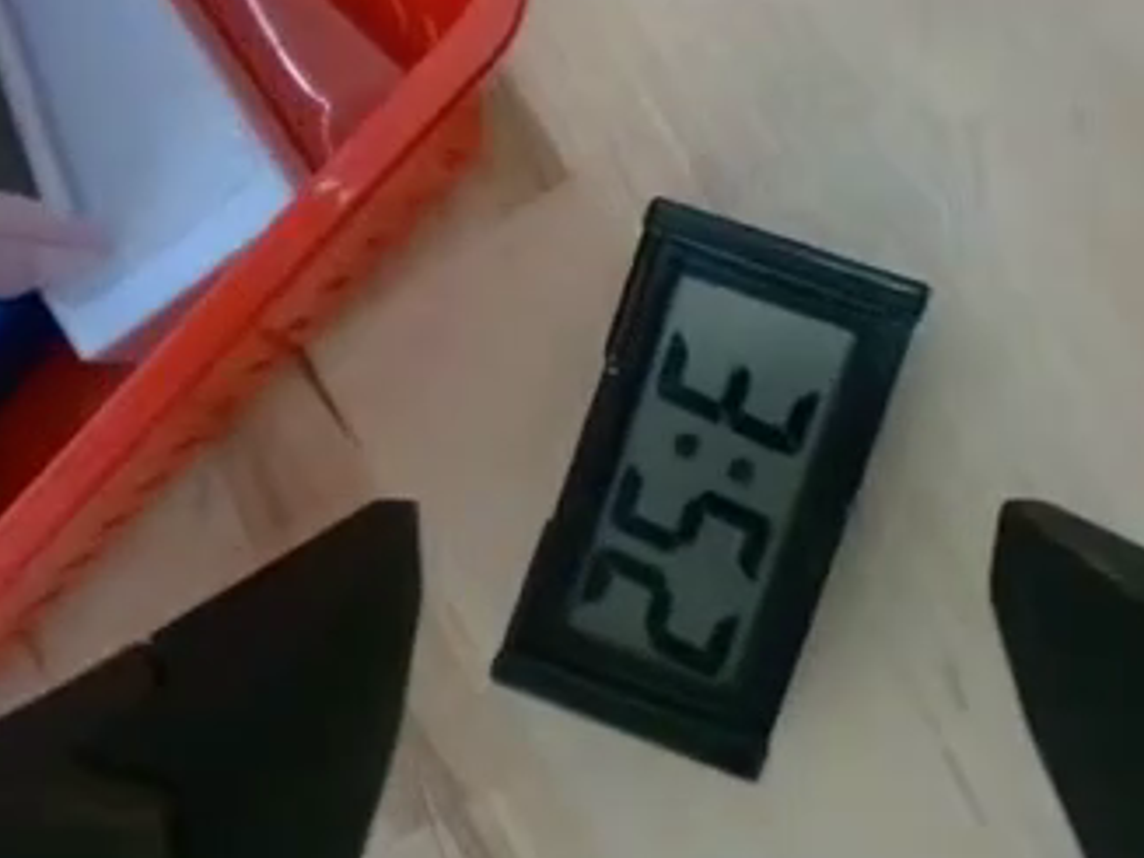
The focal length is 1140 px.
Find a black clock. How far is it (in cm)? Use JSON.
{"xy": [757, 341], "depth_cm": 13.6}
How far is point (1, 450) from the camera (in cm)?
14.7
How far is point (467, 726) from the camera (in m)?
0.151
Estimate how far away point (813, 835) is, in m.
0.145
